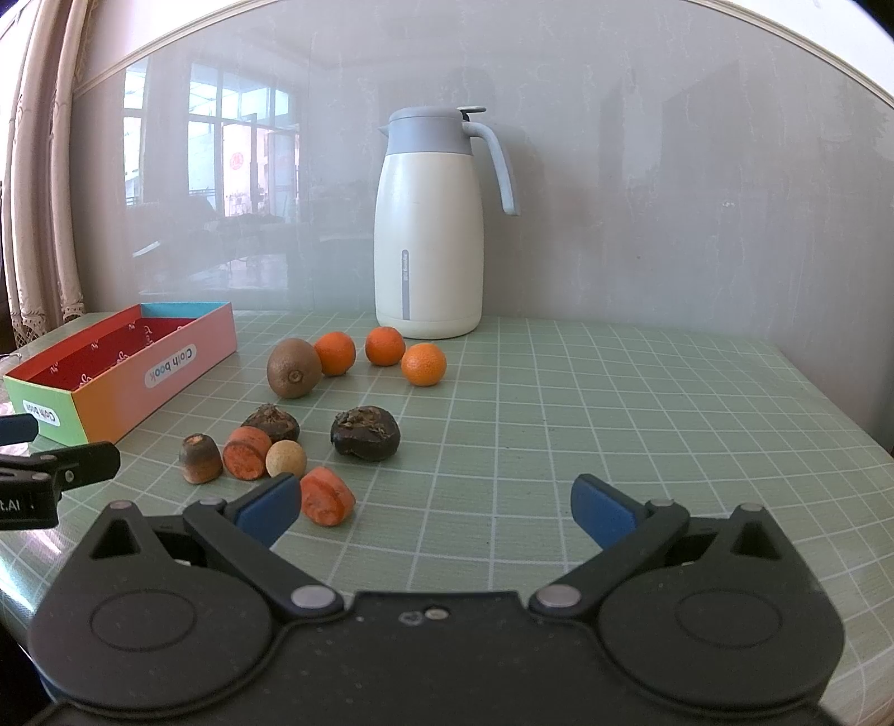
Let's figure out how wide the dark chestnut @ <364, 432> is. 45 millimetres
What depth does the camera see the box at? 239 millimetres
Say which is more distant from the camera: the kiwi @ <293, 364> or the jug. The jug
